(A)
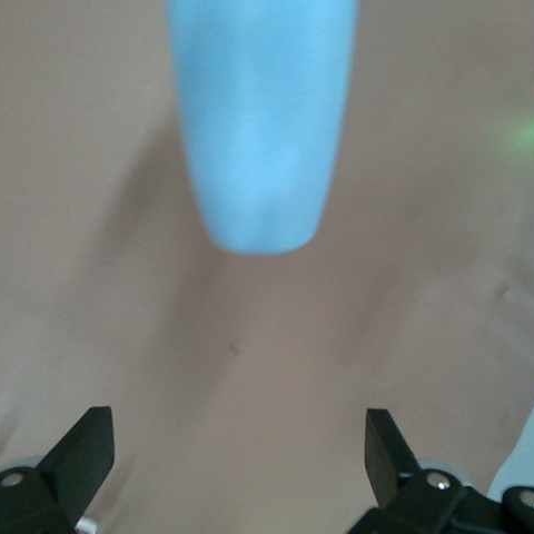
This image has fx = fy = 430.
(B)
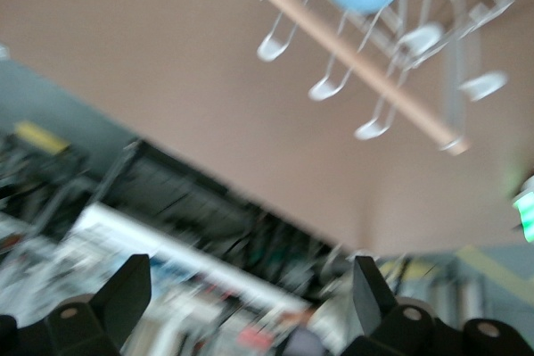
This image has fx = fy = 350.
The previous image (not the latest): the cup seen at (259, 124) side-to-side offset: 0.007 m right
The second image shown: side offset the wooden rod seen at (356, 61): 0.076 m right
